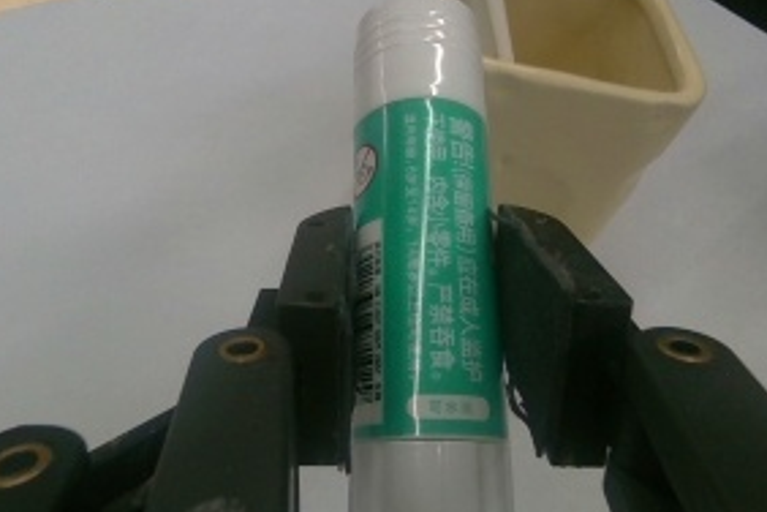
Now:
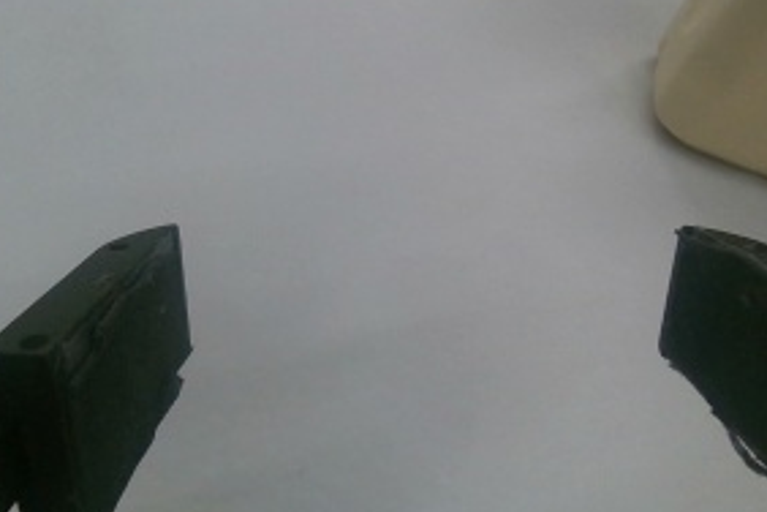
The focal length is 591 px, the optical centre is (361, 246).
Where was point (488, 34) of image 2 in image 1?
[184, 188]
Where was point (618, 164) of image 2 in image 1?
hidden
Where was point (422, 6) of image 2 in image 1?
[104, 172]
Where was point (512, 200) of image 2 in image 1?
hidden
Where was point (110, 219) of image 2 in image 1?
out of view
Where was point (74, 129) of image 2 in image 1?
out of view
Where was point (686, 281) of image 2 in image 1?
on the gripper
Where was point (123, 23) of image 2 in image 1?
out of view
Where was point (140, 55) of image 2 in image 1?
out of view
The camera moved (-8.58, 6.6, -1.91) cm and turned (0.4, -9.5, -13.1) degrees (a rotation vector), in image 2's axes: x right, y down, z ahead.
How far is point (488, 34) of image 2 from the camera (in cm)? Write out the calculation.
Match in image 1: (184, 188)
Lens distortion: small
With the camera's turn undone = (184, 188) rotated by (-0.4, 9.5, 13.1) degrees = (302, 168)
Shift in x = 302 - 488 = -186 px
Pixels from centre = 302 - 361 = -59 px
Depth = (focal length * move right - pixels from centre * move ahead) / shift = (591 * (-8.58) - (-59) * (-1.91)) / (-186) = (-5070.78 - 112.69) / (-186) = -5183.47 / (-186) = 27.9 cm
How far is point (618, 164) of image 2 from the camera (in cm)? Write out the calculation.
Match in image 1: hidden, so can't triangulate
Estimated depth: about 24.1 cm
